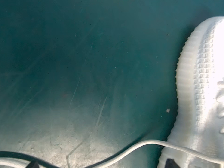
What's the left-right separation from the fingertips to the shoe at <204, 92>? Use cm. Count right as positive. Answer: +12.4
